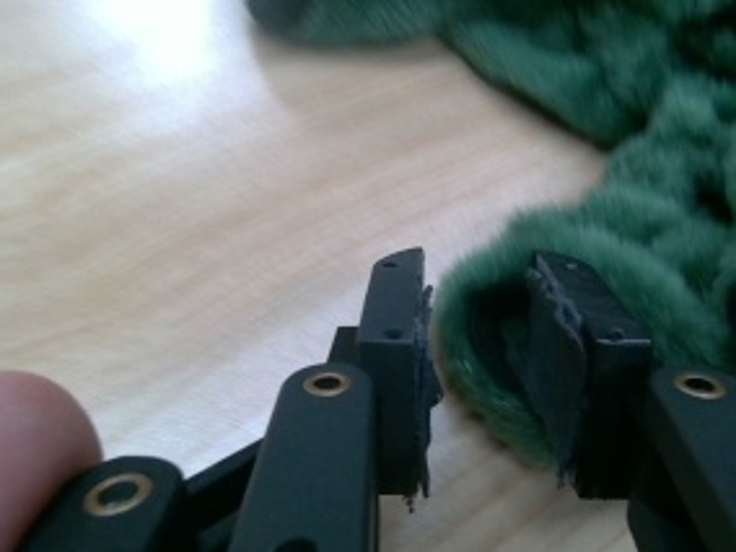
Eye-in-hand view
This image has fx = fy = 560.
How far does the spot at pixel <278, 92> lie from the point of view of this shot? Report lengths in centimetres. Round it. About 14 centimetres.
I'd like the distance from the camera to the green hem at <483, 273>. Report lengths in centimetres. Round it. About 10 centimetres.
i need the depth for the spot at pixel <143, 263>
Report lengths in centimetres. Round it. About 12 centimetres.
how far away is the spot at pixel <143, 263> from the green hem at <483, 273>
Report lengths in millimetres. About 66 millimetres.
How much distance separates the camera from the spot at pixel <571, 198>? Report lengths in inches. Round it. About 5 inches.
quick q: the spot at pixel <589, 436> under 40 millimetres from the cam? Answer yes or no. No.
